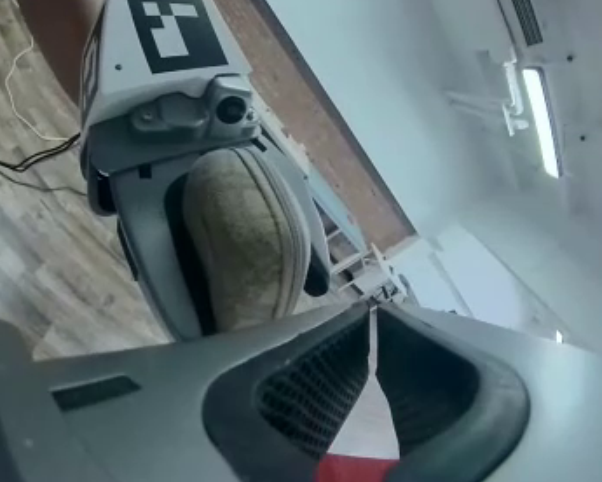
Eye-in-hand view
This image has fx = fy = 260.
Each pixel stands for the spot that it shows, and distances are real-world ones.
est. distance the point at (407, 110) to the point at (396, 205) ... 1.47 metres
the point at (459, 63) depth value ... 2.41 metres
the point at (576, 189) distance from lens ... 2.06 metres
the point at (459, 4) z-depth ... 1.34 metres
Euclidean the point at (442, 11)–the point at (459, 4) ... 1.02 metres
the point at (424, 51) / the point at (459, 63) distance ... 0.53 metres
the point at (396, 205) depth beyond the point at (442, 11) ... 1.83 metres
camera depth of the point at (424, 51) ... 2.39 metres
